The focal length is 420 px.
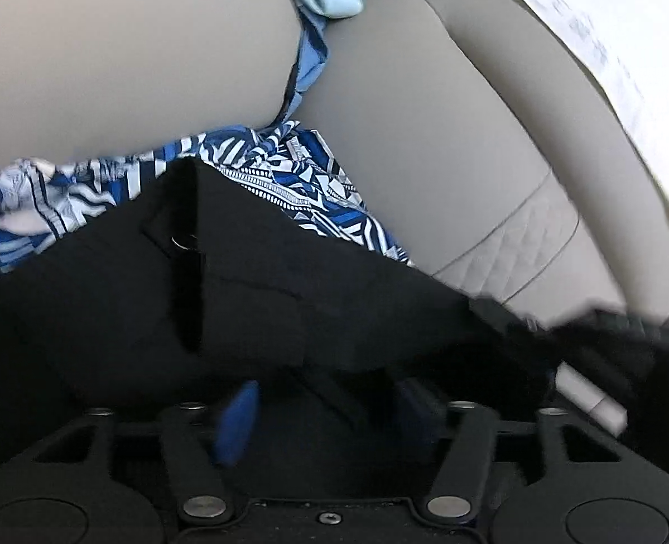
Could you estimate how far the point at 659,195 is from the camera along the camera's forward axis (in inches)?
18.52

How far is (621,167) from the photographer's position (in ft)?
1.52

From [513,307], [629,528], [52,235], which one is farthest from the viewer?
[513,307]

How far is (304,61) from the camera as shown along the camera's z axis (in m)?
0.41

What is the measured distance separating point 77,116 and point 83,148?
0.067 feet

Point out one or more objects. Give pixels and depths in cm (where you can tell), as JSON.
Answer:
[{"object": "black pants", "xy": [231, 291]}, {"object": "blue-and-white patterned cloth", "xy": [23, 234], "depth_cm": 14.6}]

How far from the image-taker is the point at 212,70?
267mm

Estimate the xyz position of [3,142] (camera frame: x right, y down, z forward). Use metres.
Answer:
(-0.135, -0.054, 0.123)

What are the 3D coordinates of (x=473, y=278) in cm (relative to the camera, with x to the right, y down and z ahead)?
(16.8, 0.8, 48.5)

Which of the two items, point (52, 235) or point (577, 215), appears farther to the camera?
point (577, 215)

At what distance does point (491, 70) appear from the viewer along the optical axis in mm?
457

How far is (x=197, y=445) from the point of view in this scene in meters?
0.08

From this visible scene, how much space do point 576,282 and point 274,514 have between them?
548mm

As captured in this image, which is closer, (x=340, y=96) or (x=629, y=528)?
(x=629, y=528)

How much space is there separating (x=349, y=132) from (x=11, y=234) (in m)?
0.38

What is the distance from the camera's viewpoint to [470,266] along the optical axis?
0.48 meters

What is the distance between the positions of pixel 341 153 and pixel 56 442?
17.21 inches

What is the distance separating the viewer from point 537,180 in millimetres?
467
